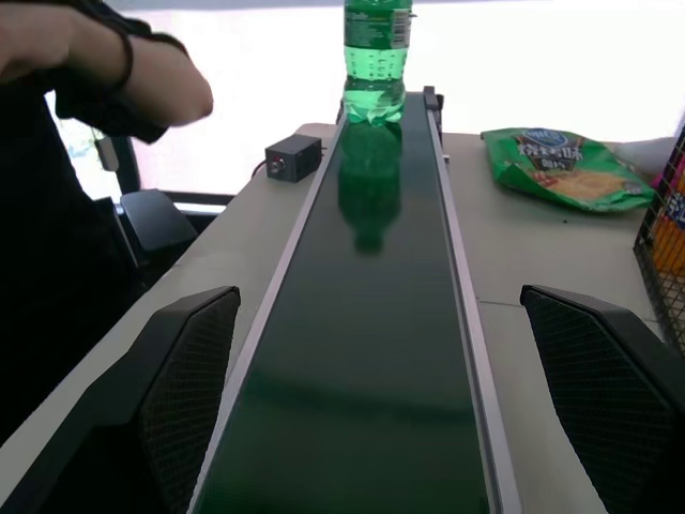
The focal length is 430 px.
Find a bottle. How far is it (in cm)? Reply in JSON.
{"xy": [377, 24], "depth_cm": 35.1}
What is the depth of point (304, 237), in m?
0.23
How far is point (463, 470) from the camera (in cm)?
12.3
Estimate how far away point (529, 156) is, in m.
0.47
